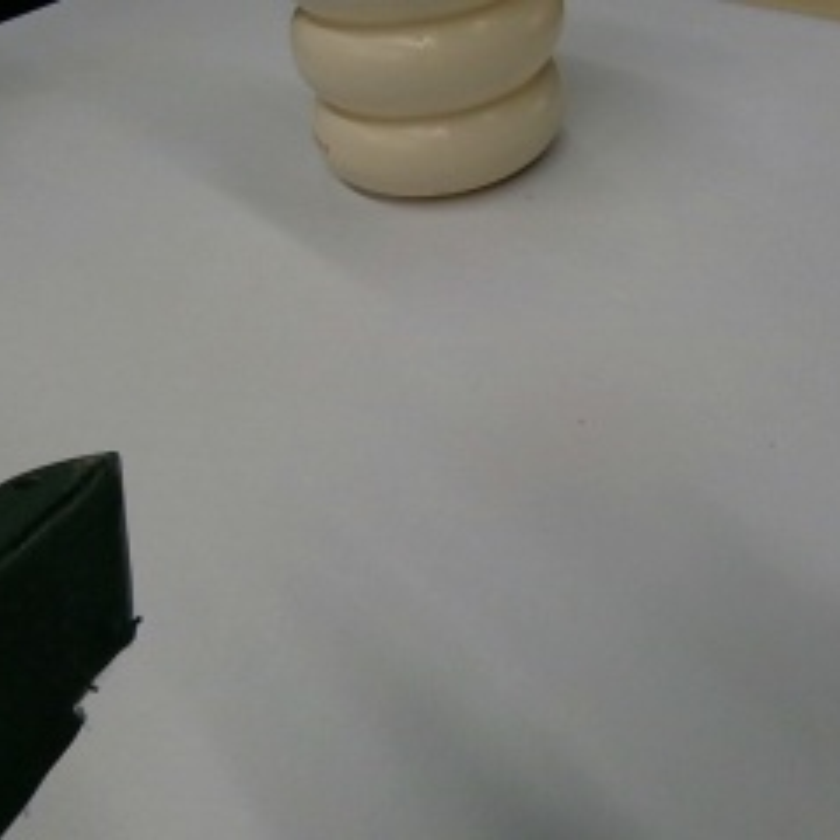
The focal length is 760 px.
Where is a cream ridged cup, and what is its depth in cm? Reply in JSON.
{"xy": [432, 71], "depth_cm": 25.4}
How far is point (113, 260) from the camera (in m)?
0.301
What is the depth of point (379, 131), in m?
0.276
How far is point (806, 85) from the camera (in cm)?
31.5
